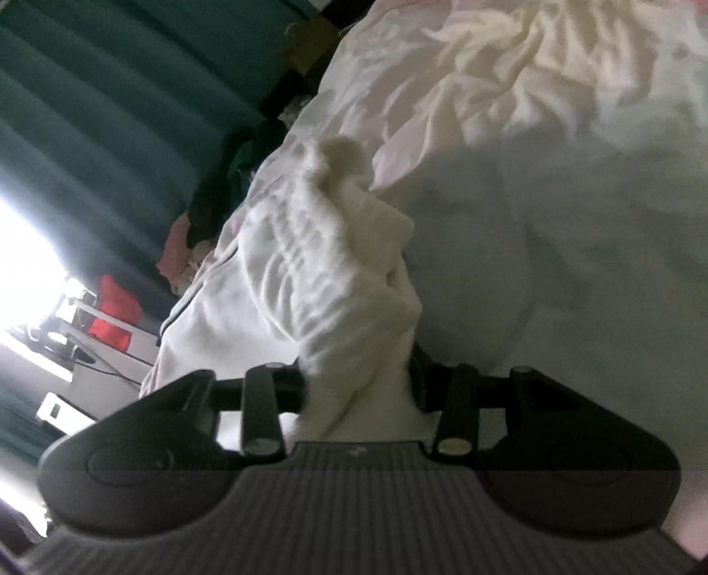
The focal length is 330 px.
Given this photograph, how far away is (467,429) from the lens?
0.207 ft

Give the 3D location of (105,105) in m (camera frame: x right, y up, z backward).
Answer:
(-1.090, 0.742, -0.948)

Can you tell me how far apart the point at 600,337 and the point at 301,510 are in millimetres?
134

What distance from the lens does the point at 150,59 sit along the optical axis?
0.985 meters

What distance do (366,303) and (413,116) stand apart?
0.247 m

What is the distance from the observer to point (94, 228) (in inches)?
42.45

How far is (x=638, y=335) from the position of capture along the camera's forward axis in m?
0.101

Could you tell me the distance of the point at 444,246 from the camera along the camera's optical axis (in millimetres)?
194

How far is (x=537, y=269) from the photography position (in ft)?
0.483

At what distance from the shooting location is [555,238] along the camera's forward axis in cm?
14.8

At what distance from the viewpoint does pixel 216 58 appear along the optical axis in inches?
44.64

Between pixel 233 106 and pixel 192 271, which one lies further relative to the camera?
pixel 233 106

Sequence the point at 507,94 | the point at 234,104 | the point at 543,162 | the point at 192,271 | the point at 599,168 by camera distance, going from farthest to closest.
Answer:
the point at 234,104
the point at 192,271
the point at 507,94
the point at 543,162
the point at 599,168

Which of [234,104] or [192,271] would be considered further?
[234,104]

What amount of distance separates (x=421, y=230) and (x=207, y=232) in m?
1.029

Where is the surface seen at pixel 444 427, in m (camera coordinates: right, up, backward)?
(0.018, -0.032, -0.064)

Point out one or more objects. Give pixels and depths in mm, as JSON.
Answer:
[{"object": "quilt", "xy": [531, 89], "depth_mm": 198}]

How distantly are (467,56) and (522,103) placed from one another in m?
0.118
